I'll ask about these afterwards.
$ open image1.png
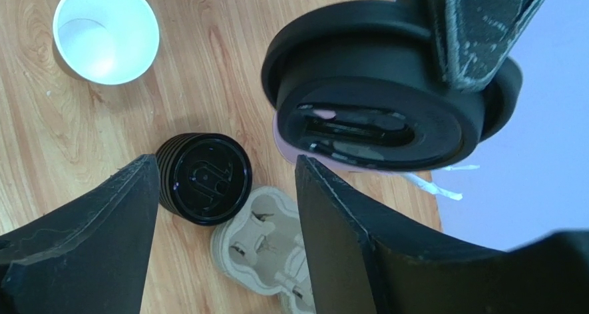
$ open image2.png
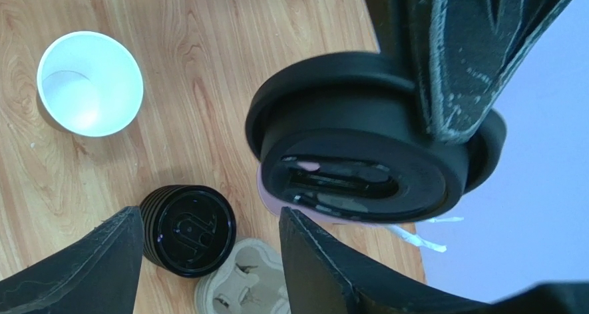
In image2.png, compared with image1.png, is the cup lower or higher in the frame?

lower

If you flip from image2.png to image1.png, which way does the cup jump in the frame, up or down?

up

